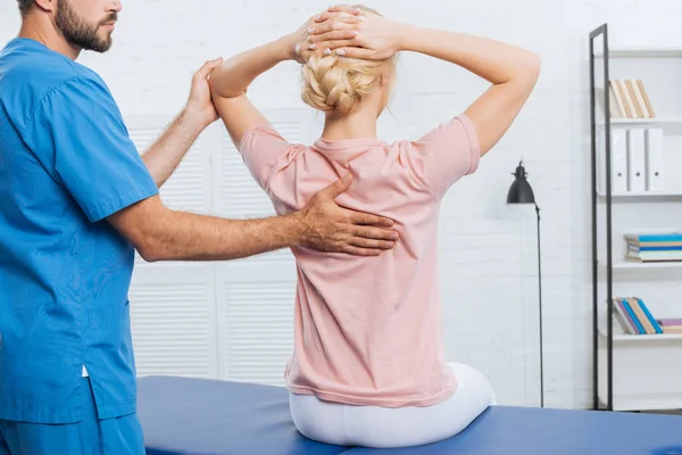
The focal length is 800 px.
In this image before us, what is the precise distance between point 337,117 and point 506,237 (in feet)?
8.65

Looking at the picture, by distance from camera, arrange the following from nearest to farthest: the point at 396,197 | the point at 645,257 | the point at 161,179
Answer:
the point at 396,197, the point at 161,179, the point at 645,257

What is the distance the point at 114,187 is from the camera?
1.29 m

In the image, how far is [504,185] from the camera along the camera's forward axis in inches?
159

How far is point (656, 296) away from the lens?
13.3ft

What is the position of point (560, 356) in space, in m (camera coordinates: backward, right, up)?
(-4.09, 1.12, -0.66)

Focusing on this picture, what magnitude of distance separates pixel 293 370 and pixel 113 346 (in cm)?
41

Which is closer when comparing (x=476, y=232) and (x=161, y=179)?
(x=161, y=179)

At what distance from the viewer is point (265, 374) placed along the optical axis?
397 centimetres

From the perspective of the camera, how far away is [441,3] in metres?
4.00

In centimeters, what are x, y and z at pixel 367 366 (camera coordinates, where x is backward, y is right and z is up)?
(-152, 5, -26)

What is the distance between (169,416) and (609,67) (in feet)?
9.94

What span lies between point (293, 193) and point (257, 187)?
2.43 m

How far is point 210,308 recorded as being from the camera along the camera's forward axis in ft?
13.1

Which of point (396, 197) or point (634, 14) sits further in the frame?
point (634, 14)

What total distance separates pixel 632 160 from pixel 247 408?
2.58 m

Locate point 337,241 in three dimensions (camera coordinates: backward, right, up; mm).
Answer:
(-1485, -7, -26)

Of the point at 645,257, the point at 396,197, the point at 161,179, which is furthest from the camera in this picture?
the point at 645,257

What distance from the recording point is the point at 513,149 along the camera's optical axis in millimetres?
4012

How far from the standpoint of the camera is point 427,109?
4.02 metres

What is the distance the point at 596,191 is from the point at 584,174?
15 cm

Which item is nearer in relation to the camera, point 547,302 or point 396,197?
point 396,197

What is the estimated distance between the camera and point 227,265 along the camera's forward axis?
3.96 meters
